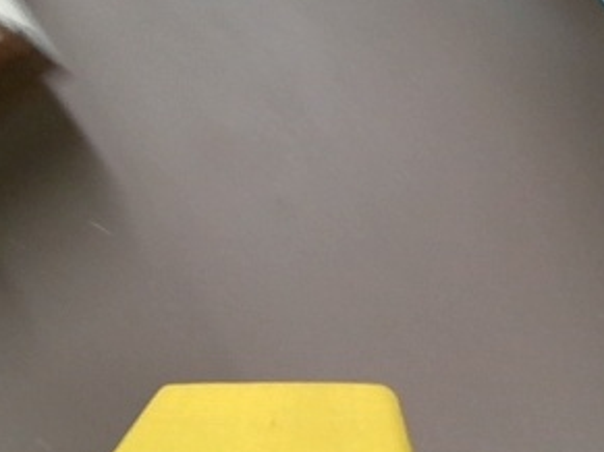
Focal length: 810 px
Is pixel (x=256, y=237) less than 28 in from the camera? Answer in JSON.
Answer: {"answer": true}
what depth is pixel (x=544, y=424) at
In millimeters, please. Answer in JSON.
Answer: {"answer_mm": 528}
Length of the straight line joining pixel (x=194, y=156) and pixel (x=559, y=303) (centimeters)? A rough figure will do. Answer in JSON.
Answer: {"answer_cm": 26}
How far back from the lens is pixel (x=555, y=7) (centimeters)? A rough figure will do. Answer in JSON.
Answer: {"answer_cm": 55}
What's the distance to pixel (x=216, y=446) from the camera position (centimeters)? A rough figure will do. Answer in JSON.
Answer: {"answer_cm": 13}
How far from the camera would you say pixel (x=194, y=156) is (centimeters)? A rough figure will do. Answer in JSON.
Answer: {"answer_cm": 53}
